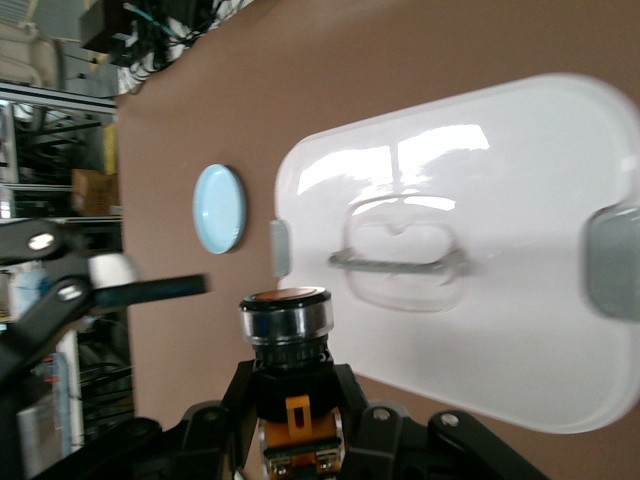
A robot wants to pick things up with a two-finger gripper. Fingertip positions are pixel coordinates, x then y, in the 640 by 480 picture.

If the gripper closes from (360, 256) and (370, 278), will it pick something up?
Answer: No

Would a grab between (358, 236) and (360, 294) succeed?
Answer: Yes

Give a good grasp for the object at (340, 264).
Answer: [[361, 282], [363, 250]]

